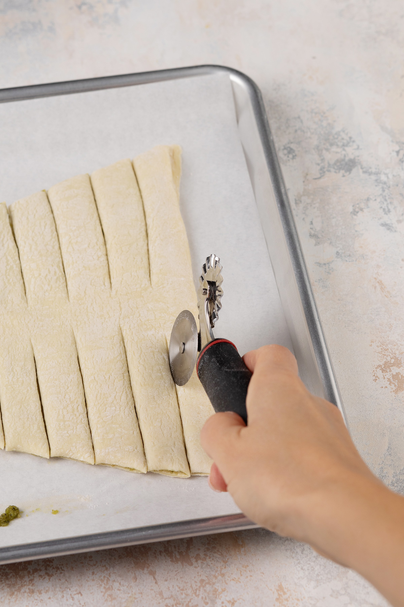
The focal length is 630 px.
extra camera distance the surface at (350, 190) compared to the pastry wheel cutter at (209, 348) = 0.15 metres
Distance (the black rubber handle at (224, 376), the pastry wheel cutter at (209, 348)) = 0.03 metres
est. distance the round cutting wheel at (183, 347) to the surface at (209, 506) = 0.10 metres
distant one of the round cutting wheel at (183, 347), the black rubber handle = the round cutting wheel
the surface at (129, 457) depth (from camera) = 0.39 metres
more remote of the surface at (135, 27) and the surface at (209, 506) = the surface at (135, 27)
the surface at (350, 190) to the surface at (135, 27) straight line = 0.26 metres
